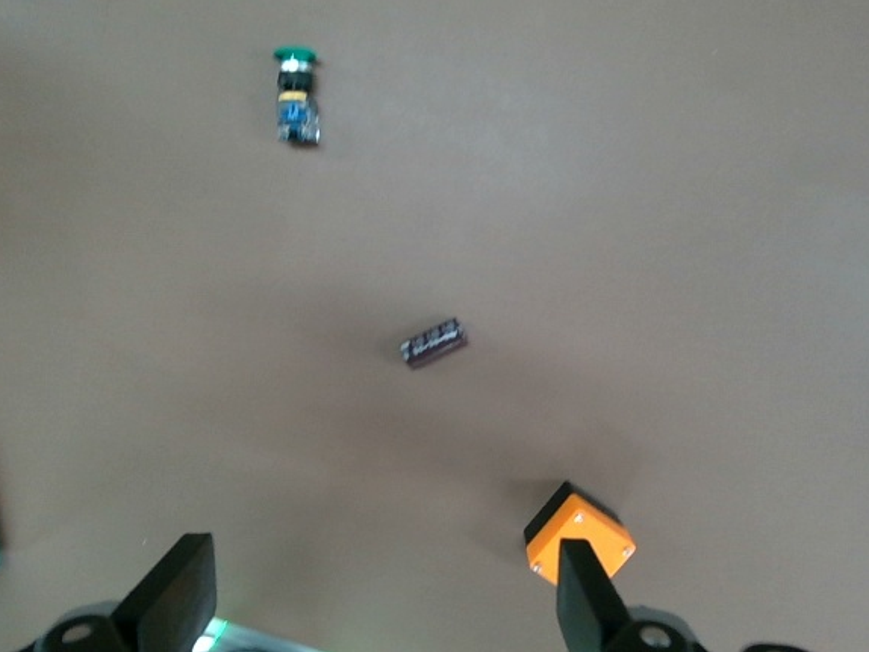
measured fingertip distance to the orange box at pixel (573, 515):
434 millimetres
